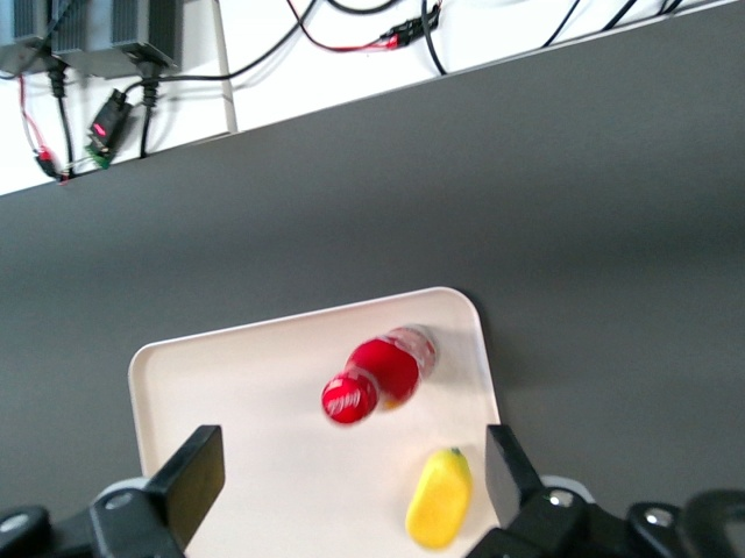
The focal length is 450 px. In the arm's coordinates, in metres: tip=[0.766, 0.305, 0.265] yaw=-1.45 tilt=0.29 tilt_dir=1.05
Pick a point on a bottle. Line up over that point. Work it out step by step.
Bottle: pixel (378, 377)
Spot straight below the gripper: (437, 350)
Error right in the image: about -0.026 m
Error up in the image: about -0.005 m
Image right, in the arm's axes = (cos(yaw), sin(yaw)) = (cos(-1.45), sin(-1.45)) = (0.121, -0.993)
Image up, in the arm's axes = (-sin(yaw), cos(yaw)) = (0.993, 0.121)
Move = error right * image right + error up * image up = -0.026 * (0.121, -0.993) + (-0.005) * (0.993, 0.121) = (-0.008, 0.025) m
Goal = tip + move = (0.766, 0.305) + (-0.008, 0.025) = (0.758, 0.330) m
Length of the move = sqrt((-0.008)^2 + 0.025^2) = 0.026 m
Lined up already (within 0.02 m)? 0.026 >= 0.02, so no
